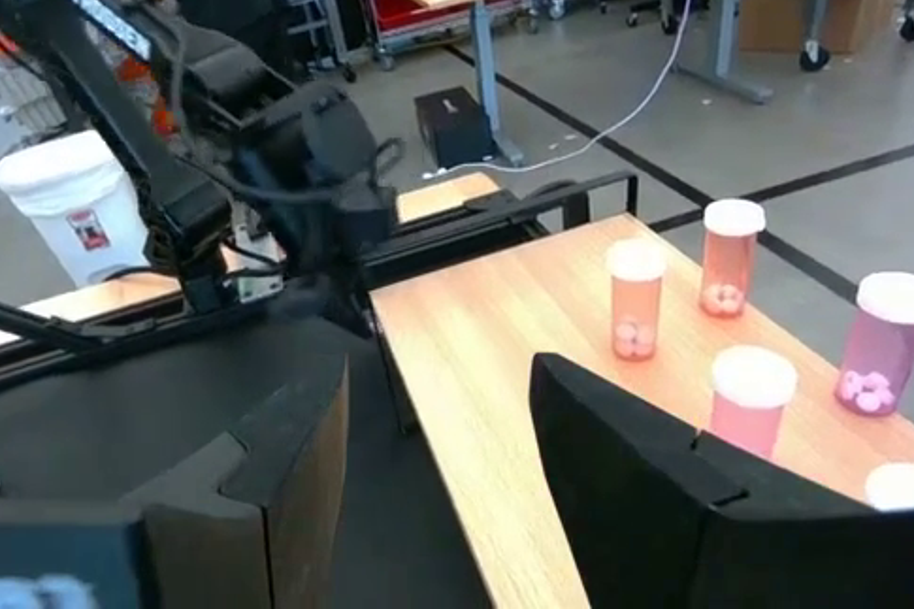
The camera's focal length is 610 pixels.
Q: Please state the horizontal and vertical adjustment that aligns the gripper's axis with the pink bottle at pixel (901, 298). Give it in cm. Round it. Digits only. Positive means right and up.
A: (20, -4)
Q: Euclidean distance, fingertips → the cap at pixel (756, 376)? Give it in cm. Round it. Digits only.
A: 17
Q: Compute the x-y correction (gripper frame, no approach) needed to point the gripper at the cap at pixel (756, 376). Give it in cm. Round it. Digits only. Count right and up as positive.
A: (13, -6)
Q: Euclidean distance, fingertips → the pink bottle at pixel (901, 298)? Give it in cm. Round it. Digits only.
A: 24
